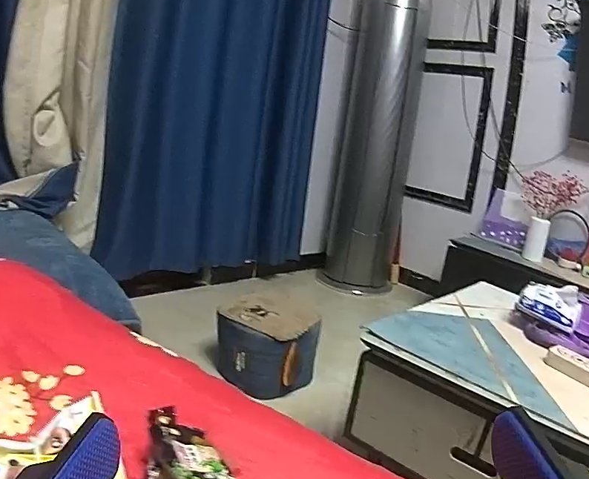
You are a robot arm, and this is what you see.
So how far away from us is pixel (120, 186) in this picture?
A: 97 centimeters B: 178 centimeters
B
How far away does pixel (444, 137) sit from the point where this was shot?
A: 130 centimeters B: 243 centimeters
B
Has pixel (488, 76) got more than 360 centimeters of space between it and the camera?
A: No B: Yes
A
